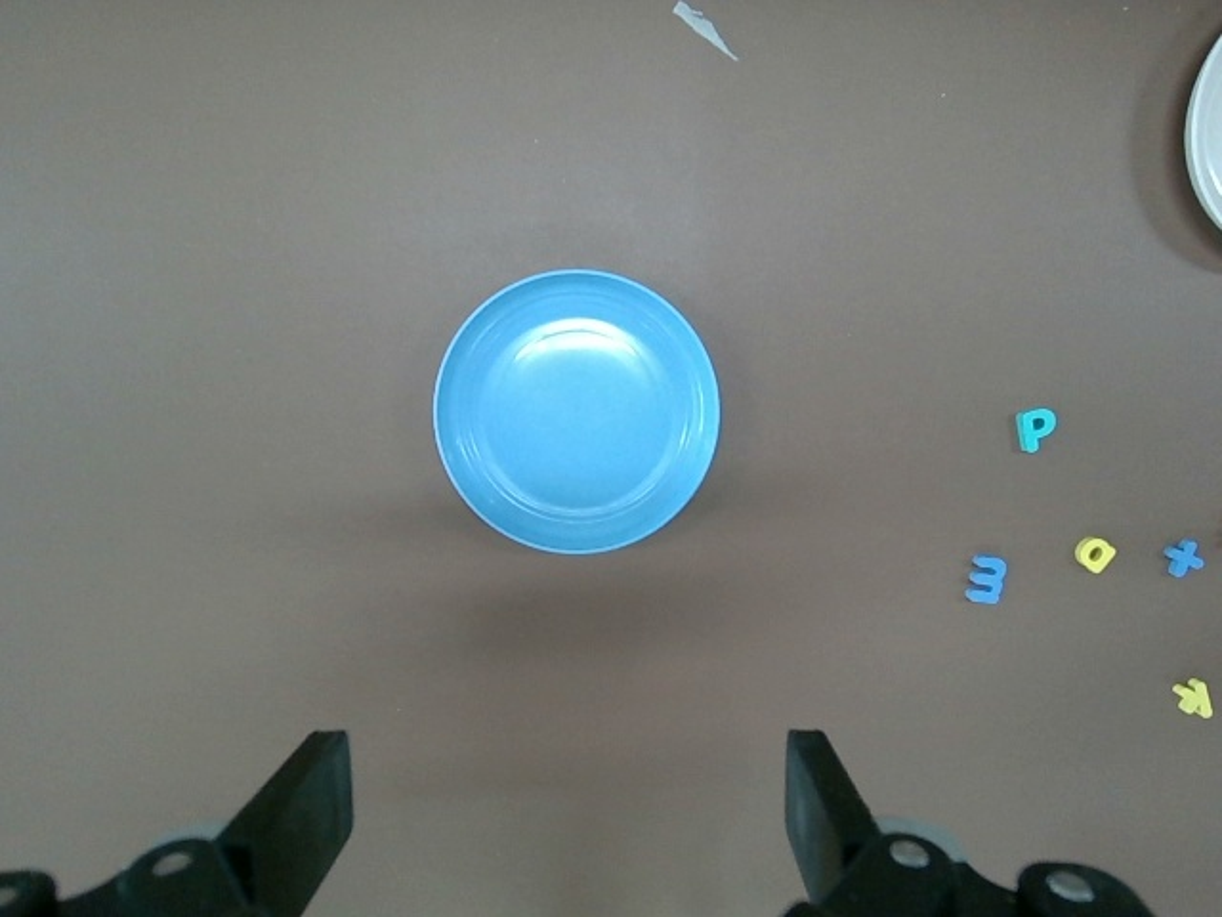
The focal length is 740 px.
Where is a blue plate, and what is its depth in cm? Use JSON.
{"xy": [579, 413], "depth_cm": 53.0}
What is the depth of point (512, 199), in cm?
50.8
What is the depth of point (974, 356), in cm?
54.3
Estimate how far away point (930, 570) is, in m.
0.568
